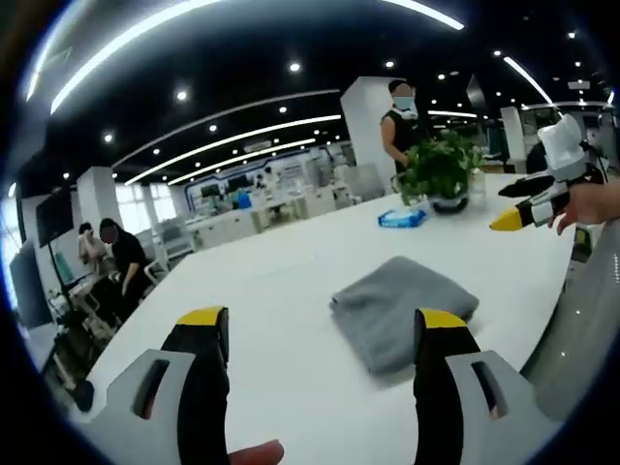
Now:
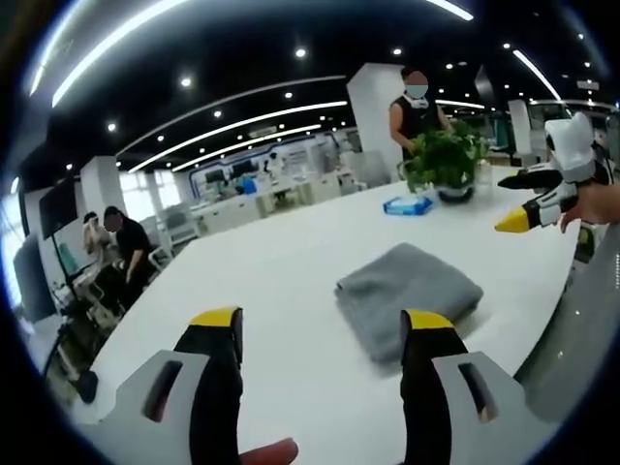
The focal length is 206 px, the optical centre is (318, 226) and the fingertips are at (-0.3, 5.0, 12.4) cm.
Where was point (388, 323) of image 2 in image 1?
[385, 335]
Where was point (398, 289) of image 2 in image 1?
[393, 301]
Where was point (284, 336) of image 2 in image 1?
[278, 349]
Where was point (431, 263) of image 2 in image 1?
[426, 275]
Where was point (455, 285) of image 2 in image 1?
[450, 295]
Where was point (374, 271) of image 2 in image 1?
[369, 284]
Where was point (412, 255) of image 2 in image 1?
[407, 267]
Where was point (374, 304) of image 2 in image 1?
[370, 317]
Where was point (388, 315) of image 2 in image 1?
[385, 326]
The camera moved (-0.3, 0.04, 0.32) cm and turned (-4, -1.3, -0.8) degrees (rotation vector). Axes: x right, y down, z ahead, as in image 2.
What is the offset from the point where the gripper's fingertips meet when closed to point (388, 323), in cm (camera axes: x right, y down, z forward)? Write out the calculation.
In image 1: (385, 335)
Lens distortion: too large to triangulate
Depth ≈ 24.8 cm
Right of the camera ≈ 9.6 cm
Down from the camera ≈ 13.4 cm
Offset = (right, down, depth) - fingertips = (9.6, 13.4, 24.8) - (-0.3, 5.0, 12.4) = (9.9, 8.4, 12.4) cm
Between the fingers? no
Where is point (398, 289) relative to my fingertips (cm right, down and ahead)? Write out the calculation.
In image 1: (393, 301)
Lens distortion: small
Without the rotation = (393, 301) rotated by (4, 1.3, 0.8) degrees = (396, 287)
Disparity in x = 396 - 398 = -2 px, too small to triangulate
Depth ≈ 28.6 cm
Right of the camera ≈ 12.2 cm
Down from the camera ≈ 9.6 cm
Offset = (right, down, depth) - fingertips = (12.2, 9.6, 28.6) - (-0.3, 5.0, 12.4) = (12.5, 4.6, 16.2) cm
Between the fingers? no
